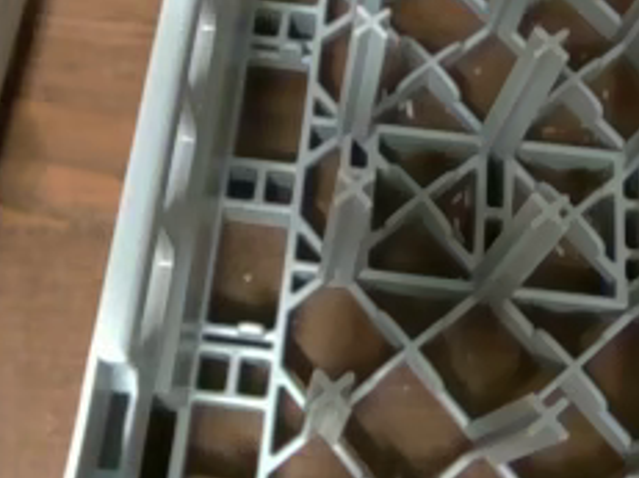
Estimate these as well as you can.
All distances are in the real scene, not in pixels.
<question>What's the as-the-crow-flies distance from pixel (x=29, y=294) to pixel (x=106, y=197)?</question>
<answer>Roughly 4.4 cm.</answer>
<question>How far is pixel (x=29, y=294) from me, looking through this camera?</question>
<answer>Roughly 32.1 cm.</answer>
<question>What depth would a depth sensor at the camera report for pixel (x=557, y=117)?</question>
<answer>Roughly 33.7 cm.</answer>
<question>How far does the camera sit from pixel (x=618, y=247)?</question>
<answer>Roughly 31.5 cm.</answer>
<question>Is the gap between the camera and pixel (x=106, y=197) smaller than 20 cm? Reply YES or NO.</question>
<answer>NO.</answer>
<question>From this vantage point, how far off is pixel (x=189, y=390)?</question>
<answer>Roughly 29.6 cm.</answer>
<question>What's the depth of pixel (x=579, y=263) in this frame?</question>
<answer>Roughly 31.9 cm.</answer>
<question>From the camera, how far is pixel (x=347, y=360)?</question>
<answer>Roughly 31.3 cm.</answer>
